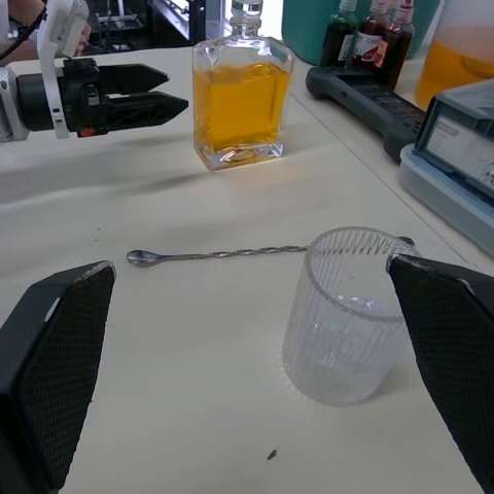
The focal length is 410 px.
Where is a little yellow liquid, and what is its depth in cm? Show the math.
Position in the image: (238, 100)
Edges: (240, 67), (243, 163)
Size in pixels = √((243 − 240)² + (163 − 67)²) = 96 px
Actual size ≈ 10.1 cm
Distance from the camera = focal length × actual size / size in pixels = 410 × 10.1 / 96 = 43.1 cm
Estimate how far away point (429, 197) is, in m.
0.383
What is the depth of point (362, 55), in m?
0.562
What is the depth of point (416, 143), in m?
0.410
